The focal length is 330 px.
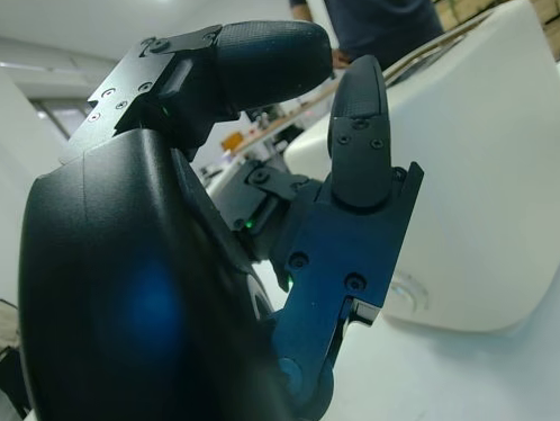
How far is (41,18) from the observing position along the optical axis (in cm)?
287.0

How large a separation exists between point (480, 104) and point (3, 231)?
2.75 metres

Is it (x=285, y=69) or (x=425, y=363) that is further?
(x=425, y=363)

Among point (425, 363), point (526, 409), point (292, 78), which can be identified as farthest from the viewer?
point (425, 363)

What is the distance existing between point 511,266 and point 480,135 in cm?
8.1

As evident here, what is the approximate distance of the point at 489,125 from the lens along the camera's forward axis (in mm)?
197

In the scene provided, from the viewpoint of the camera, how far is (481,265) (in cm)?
19.7

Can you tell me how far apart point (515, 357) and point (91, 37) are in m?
4.20

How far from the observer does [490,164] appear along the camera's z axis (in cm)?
19.6

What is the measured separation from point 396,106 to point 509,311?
0.14m

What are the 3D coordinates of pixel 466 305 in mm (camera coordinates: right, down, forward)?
(116, 59, 208)

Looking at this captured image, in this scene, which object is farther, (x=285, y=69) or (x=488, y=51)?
(x=488, y=51)

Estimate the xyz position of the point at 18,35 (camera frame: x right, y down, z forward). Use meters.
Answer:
(-2.280, -1.524, 2.885)

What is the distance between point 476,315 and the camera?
20.9 cm

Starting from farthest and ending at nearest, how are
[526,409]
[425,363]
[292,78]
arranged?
[425,363]
[526,409]
[292,78]

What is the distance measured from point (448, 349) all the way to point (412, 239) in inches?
3.61

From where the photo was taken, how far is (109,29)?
3.43 metres

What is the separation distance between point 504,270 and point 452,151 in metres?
0.08

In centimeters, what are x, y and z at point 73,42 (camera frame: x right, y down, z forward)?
(-204.1, -166.1, 330.6)

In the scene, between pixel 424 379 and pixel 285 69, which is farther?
pixel 424 379

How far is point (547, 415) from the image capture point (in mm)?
166

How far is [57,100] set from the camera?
3.34 m

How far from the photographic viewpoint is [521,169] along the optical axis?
0.700ft
